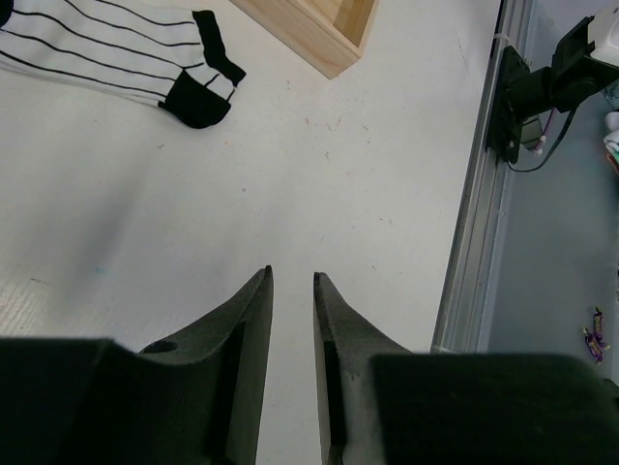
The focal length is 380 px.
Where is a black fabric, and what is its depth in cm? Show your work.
Pixel: (196, 106)
Edges: (171, 88), (217, 121)
Apparent size = √((217 - 171)² + (121 - 88)²) = 57 px
Real size ≈ 4.2 cm
Depth = focal length · real size / apparent size = 380 · 4.2 / 57 = 28.0 cm
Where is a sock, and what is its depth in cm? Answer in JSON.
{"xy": [160, 57], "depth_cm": 29.9}
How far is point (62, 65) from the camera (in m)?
0.26
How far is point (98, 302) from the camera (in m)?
0.26
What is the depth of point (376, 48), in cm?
45.0
